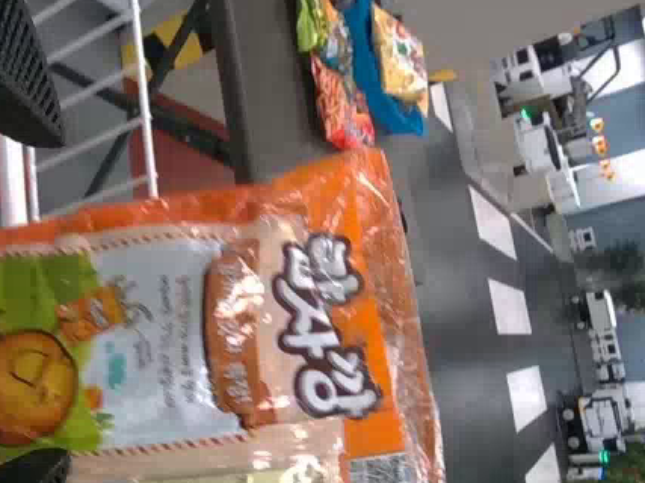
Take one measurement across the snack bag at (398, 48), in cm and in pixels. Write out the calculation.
Actual size ~ 18.1 cm
Edge pixels: (392, 16), (409, 101)
Size in the image = sqrt((409 - 392)**2 + (101 - 16)**2) = 87 px
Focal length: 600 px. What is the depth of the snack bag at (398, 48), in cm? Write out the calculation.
Distance from the camera = focal length * actual size / size in the image = 600 * 18.1 / 87 = 124.8 cm
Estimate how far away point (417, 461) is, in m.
0.189
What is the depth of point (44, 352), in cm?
18.3
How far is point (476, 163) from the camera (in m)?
5.691
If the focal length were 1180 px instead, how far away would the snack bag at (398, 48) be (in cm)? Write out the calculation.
Distance from the camera = focal length * actual size / size in the image = 1180 * 18.1 / 87 = 245.5 cm
